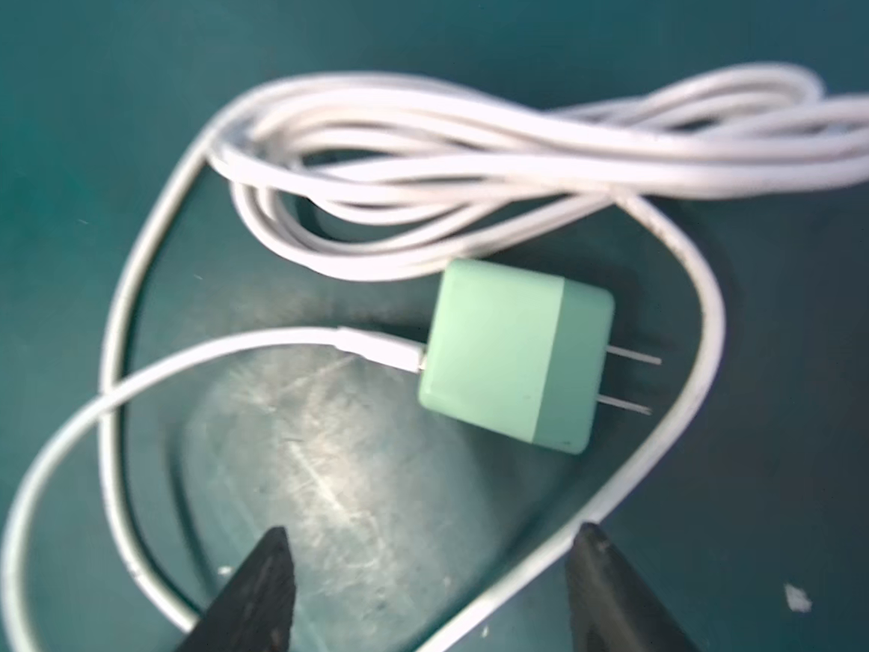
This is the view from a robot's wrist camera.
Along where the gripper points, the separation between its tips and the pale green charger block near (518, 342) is 49 mm.
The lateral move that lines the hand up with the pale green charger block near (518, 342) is 20 mm right.
